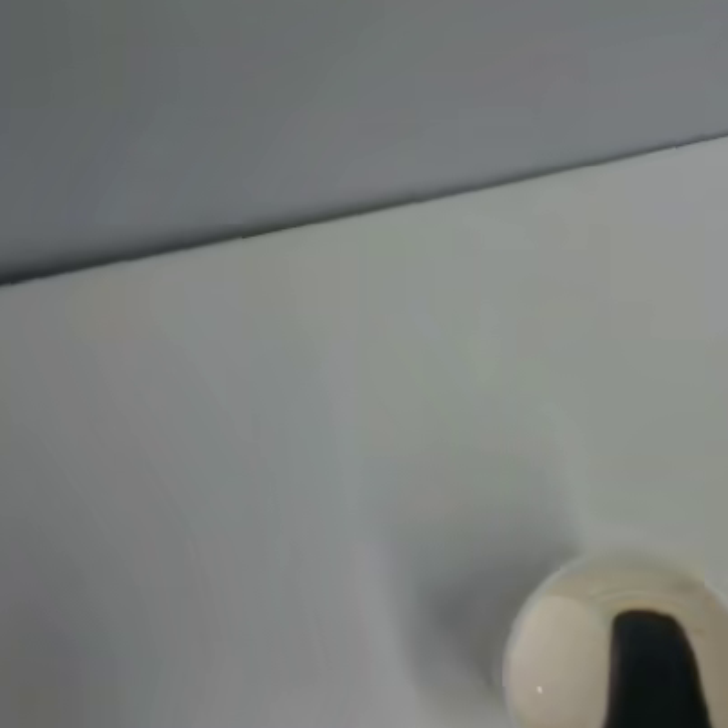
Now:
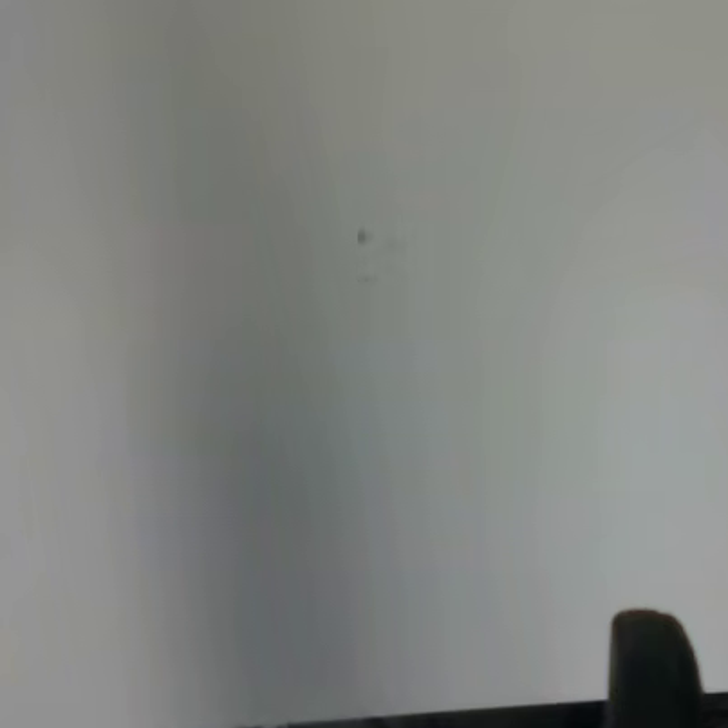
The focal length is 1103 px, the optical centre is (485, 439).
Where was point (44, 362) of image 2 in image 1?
out of view
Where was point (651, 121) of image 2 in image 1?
out of view
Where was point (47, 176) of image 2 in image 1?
out of view
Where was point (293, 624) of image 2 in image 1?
out of view
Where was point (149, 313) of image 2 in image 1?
out of view
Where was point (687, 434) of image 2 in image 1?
out of view
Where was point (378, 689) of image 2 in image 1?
out of view
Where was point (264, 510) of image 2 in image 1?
out of view
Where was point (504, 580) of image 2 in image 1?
out of view
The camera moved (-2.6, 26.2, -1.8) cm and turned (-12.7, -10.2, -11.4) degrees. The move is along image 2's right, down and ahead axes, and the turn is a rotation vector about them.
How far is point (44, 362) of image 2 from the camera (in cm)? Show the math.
Same point in image 1: out of view, so can't triangulate
Depth: about 52.1 cm
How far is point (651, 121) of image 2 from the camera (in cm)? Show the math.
Same point in image 1: out of view, so can't triangulate
Depth: about 51.5 cm
